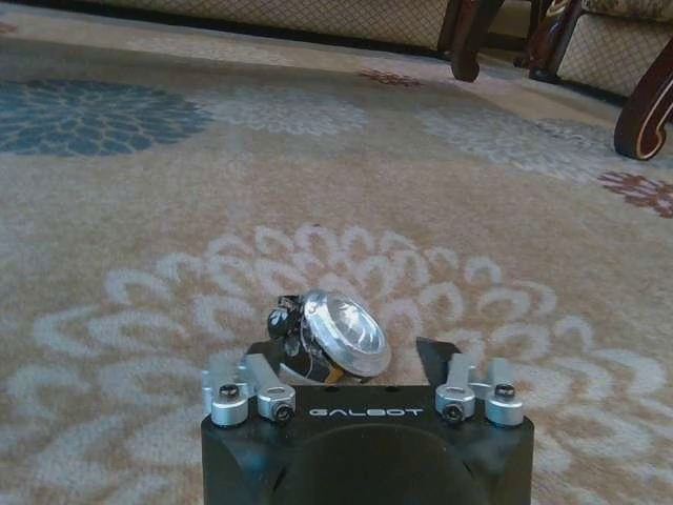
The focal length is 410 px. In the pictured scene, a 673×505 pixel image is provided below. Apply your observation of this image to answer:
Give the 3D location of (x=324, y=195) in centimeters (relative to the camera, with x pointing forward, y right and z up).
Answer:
(49.6, -0.9, 7.3)

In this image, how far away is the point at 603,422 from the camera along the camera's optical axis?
0.269 m

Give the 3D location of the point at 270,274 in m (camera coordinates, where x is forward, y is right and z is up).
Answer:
(0.353, -0.052, -0.016)

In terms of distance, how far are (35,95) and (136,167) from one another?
324 millimetres

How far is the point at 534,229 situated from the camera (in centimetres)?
49.9

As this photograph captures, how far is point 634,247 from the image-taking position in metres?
0.495

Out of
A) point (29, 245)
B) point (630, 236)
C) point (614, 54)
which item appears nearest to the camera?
point (29, 245)

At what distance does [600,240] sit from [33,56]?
107.9 centimetres

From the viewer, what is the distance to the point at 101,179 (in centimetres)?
44.9

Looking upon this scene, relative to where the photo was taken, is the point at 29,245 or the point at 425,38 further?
the point at 425,38

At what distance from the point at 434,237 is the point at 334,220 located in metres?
0.110

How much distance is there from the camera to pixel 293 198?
18.74 inches

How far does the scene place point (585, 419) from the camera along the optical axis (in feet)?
0.885

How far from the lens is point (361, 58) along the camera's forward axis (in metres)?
1.506

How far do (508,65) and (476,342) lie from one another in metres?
2.058

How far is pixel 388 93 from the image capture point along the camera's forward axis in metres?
1.038

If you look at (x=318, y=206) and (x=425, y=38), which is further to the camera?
(x=425, y=38)

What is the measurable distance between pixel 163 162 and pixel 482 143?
1.868ft

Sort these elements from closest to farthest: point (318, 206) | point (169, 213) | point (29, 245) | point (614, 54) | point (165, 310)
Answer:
point (165, 310), point (29, 245), point (169, 213), point (318, 206), point (614, 54)

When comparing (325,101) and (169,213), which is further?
(325,101)

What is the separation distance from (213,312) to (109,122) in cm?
44.4

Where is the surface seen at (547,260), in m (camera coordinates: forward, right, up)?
(0.440, 0.232, -0.005)

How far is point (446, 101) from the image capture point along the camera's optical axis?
1049mm
